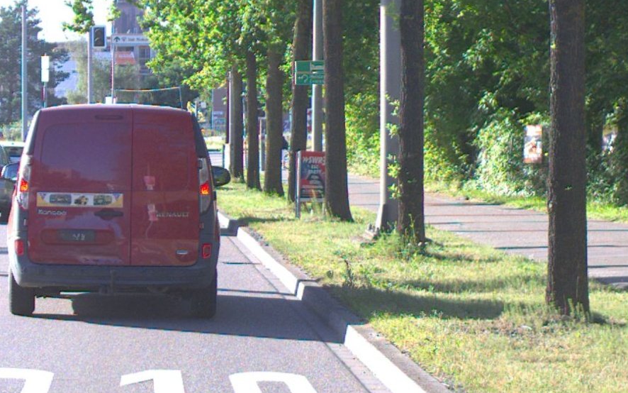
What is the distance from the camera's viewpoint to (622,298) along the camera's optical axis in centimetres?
2008

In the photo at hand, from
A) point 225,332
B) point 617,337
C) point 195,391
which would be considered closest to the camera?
point 195,391

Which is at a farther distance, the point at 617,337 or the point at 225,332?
the point at 225,332

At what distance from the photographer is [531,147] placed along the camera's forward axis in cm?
5617

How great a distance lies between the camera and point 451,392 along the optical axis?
1305 cm

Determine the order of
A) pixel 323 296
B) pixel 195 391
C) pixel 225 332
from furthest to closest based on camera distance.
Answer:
pixel 323 296
pixel 225 332
pixel 195 391

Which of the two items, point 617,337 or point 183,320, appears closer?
point 617,337

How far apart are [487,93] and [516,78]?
0.91 metres

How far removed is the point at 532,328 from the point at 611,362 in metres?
2.31

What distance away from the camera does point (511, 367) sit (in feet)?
45.7

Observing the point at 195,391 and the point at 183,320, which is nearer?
the point at 195,391

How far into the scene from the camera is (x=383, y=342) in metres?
16.4

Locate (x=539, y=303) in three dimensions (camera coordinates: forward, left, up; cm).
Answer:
(1927, -177, -83)

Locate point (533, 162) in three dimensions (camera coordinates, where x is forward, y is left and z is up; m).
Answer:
(55.67, -4.99, 0.76)

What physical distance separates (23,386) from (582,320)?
15.2 feet

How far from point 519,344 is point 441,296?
173 inches

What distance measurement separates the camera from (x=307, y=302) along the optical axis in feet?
71.1

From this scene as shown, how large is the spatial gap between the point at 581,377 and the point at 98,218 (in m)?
6.62

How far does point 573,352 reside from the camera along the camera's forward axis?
49.8ft

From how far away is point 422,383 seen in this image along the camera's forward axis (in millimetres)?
14213

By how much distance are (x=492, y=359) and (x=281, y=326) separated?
4606 millimetres

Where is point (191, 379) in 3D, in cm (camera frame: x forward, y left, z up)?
(1480, 75, -111)

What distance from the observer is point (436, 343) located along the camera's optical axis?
1580 cm
